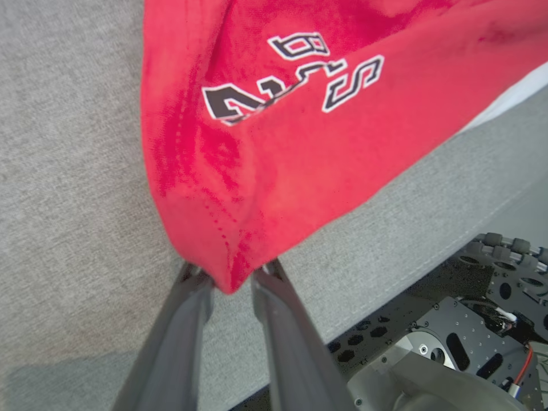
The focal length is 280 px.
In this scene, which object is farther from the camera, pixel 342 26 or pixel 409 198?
pixel 409 198

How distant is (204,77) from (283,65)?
34 mm

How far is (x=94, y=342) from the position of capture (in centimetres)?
10.4

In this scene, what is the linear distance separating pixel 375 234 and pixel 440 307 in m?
0.351

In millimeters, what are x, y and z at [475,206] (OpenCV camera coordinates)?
(125, 1, 187)

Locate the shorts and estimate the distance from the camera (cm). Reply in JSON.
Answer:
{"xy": [285, 160], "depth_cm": 11.8}

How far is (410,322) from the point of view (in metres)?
0.414

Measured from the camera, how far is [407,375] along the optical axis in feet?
1.144

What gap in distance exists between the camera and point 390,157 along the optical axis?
0.135 metres

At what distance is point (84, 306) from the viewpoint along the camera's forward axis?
10.3cm

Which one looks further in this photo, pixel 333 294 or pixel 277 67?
pixel 333 294

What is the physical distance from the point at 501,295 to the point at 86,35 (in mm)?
548

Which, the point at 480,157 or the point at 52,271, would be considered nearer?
the point at 52,271

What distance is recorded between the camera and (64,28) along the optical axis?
105 mm

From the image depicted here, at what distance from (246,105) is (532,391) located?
62.2 cm

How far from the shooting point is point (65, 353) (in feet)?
0.327

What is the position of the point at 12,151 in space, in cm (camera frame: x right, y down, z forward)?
(-10.1, -2.1, 9.5)

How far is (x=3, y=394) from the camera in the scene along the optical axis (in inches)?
3.54
